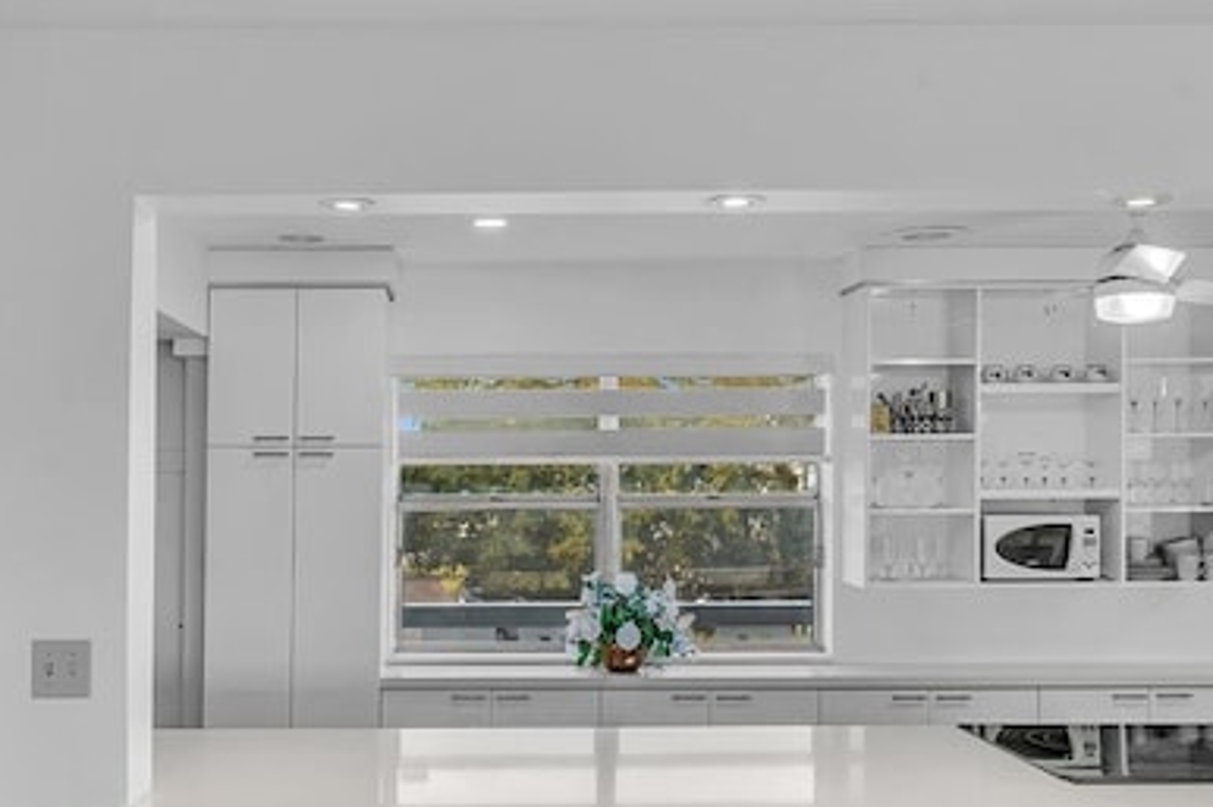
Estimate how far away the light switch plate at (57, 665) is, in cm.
256.2
